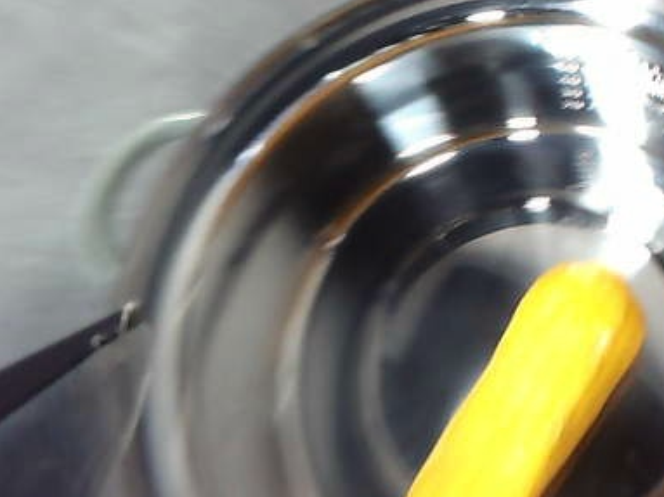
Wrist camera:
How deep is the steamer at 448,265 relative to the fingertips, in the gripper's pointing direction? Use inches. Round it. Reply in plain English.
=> 7 inches along the approach axis.
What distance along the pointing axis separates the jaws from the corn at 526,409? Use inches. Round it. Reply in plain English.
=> The corn at 526,409: 3 inches.
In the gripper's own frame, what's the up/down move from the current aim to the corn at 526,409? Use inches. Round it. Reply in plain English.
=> Offset is 3 inches down.
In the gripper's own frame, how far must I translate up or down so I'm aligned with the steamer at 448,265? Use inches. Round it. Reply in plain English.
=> It's 3 inches down in the gripper's frame.
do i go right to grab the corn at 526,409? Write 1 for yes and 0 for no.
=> 1
